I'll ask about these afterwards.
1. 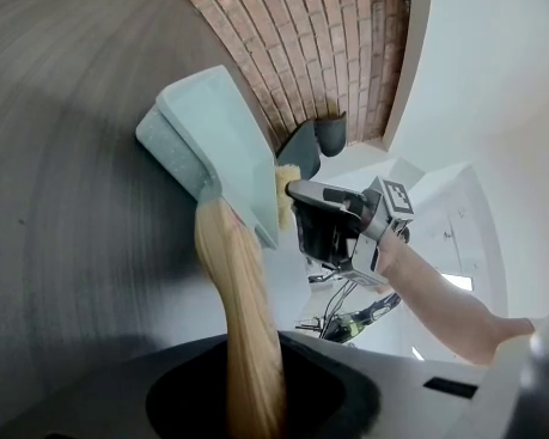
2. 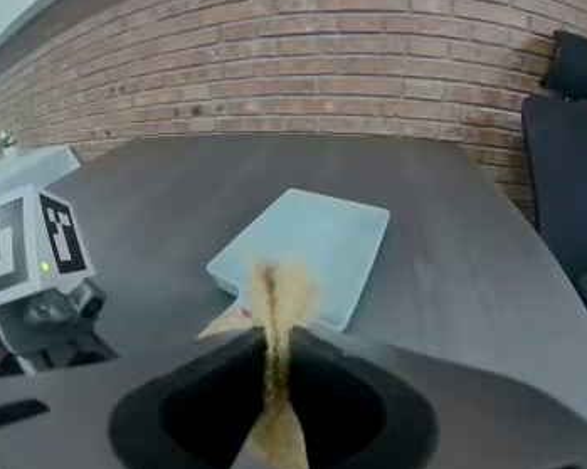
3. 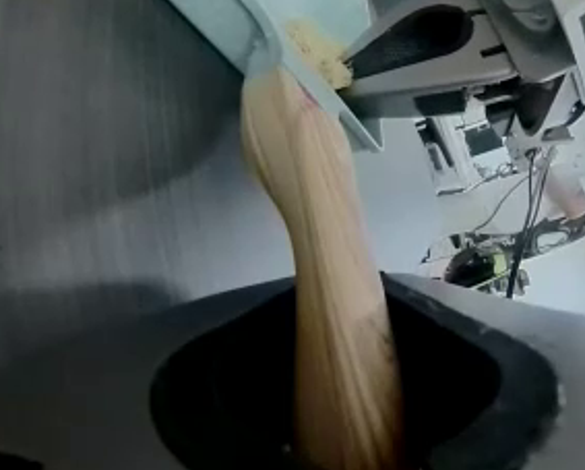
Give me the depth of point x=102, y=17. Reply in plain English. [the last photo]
Along the camera's viewing axis, point x=102, y=17 is 7.7 centimetres out.
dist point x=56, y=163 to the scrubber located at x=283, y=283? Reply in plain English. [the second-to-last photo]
The straight-line distance between point x=56, y=163 and the scrubber located at x=283, y=283 is 142.3 centimetres.
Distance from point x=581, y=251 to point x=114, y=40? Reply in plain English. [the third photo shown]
distance from point x=114, y=40 to point x=581, y=251 is roughly 458.8 centimetres
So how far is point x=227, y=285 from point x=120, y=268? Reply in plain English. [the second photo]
A straight line from point x=227, y=285 to point x=120, y=268 would be 17.8 centimetres long.
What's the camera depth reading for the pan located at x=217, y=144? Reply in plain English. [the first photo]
The camera sees the pan located at x=217, y=144 at a depth of 18.3 centimetres.
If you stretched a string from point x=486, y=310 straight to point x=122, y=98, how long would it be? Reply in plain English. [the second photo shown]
Taking depth into account, point x=486, y=310 and point x=122, y=98 are 120.8 centimetres apart.
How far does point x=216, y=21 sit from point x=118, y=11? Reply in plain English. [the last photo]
From point x=118, y=11 to point x=216, y=21 it is 3.6 centimetres.
